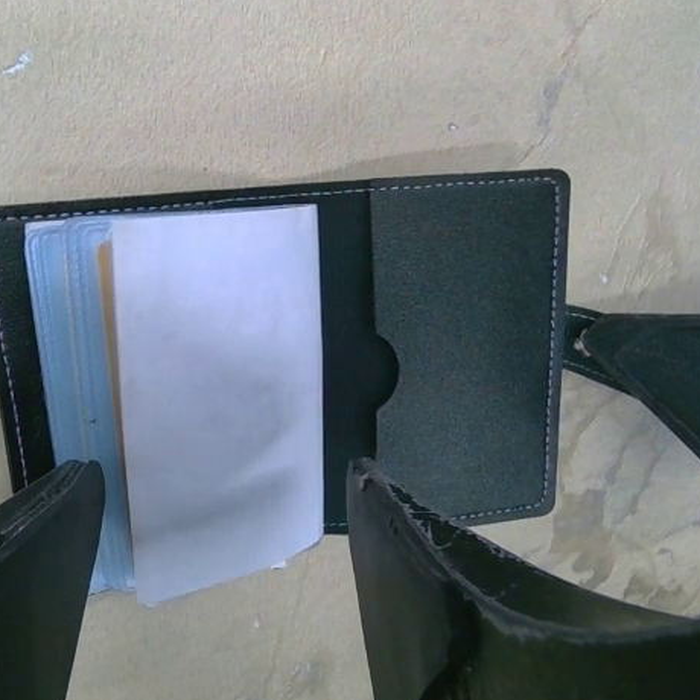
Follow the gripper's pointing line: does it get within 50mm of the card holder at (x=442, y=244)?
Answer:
no
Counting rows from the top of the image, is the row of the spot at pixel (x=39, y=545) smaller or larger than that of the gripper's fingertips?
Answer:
larger
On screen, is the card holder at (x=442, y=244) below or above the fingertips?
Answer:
above
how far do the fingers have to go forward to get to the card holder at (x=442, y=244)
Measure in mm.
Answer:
61
